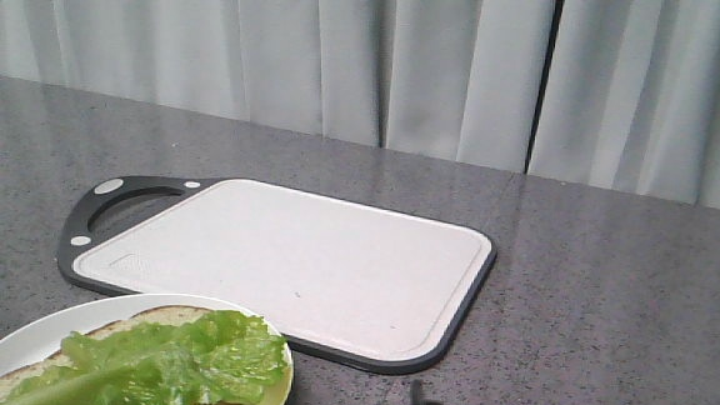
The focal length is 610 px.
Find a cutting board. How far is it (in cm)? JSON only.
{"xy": [368, 288], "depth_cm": 49.8}
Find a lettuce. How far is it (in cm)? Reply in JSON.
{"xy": [138, 381], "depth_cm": 33.0}
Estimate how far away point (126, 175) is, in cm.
66.5
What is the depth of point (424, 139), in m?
0.819
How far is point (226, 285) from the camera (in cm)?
48.3
